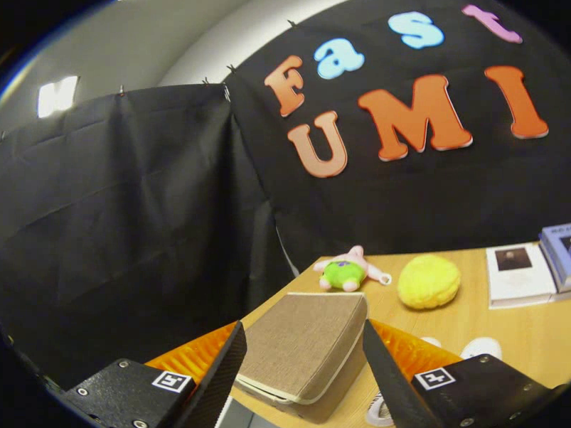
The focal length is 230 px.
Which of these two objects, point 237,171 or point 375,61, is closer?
point 375,61

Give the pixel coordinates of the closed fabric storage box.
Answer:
(306, 351)

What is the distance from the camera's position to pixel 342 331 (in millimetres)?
312

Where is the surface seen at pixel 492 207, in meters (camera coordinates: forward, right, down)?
(0.571, 0.707, -0.041)

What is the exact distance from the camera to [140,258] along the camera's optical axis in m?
0.896

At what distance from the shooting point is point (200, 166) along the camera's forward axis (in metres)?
1.165

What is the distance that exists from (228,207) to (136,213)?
505 millimetres

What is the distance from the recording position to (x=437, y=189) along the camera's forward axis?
0.713 m

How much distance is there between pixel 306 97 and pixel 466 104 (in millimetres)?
721

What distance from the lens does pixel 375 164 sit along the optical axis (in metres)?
0.869

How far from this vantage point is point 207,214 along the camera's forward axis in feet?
3.760

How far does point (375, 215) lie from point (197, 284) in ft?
2.986

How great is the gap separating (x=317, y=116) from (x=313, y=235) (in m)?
0.690

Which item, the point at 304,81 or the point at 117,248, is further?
the point at 304,81

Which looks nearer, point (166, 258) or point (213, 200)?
point (166, 258)

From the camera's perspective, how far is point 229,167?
129.3 cm

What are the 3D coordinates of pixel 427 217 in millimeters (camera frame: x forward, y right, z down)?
(771, 534, 6)

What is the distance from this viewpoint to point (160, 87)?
112.7 cm
